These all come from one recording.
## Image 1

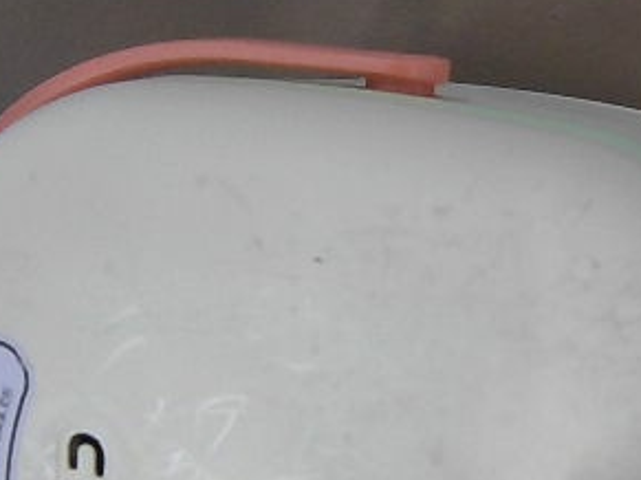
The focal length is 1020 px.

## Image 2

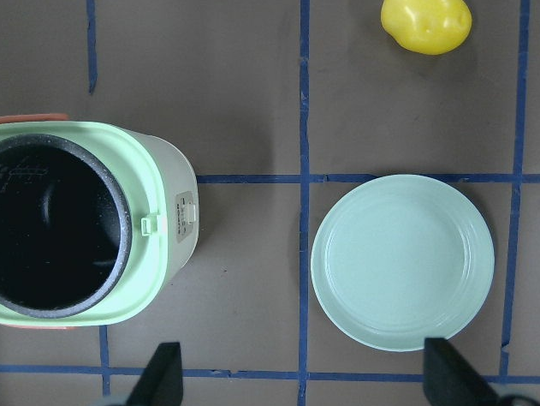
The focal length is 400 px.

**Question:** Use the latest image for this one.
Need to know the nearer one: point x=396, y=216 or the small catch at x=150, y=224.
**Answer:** Going with the small catch at x=150, y=224.

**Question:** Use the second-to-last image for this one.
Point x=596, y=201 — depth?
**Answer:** About 158 mm from the camera.

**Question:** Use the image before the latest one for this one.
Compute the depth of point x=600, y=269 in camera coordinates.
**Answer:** 155 mm from the camera.

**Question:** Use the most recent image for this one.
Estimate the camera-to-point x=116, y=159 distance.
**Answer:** About 293 mm.

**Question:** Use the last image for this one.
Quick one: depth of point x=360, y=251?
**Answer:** It's about 453 mm away.

